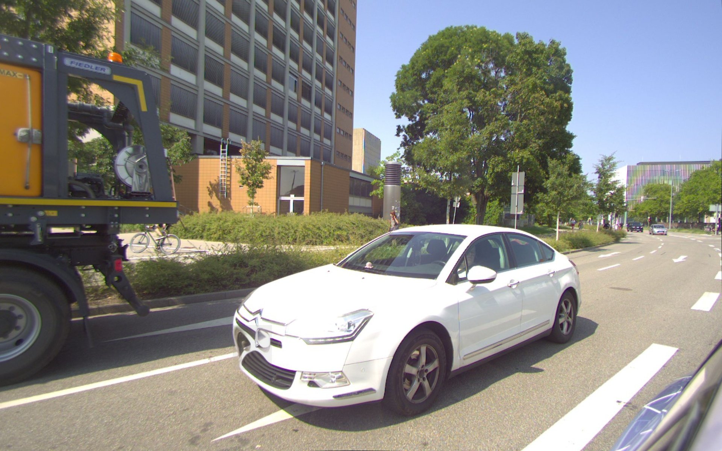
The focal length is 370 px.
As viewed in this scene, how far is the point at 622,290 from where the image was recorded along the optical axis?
829 cm

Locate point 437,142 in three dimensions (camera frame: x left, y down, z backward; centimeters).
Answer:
(-284, -266, -1307)

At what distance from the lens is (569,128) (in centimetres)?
3140

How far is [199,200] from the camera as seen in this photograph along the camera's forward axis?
2729 cm

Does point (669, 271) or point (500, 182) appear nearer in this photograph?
point (669, 271)

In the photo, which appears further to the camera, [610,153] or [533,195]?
[533,195]

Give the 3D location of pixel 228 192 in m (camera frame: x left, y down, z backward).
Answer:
(9.14, -1.95, -26.69)

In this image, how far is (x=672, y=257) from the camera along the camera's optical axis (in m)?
16.8

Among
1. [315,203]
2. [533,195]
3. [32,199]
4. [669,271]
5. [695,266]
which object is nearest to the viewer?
[32,199]

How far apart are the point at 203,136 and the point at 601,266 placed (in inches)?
1179

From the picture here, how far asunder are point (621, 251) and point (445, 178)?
1309cm

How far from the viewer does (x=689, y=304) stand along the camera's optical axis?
22.8 ft

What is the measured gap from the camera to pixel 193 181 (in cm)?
2745

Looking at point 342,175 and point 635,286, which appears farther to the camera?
point 342,175

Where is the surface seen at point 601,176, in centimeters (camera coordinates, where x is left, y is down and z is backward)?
(-1931, -338, -2939)

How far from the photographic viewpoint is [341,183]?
97.1ft

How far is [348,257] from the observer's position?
4442 mm

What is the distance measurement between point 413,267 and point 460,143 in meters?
8.90

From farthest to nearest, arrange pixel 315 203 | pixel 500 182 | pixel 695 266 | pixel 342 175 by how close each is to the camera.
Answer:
1. pixel 500 182
2. pixel 342 175
3. pixel 315 203
4. pixel 695 266

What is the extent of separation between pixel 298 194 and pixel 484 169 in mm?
18191

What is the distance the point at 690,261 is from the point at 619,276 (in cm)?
773

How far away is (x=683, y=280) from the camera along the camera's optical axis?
9993mm

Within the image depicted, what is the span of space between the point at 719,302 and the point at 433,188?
26.9 ft
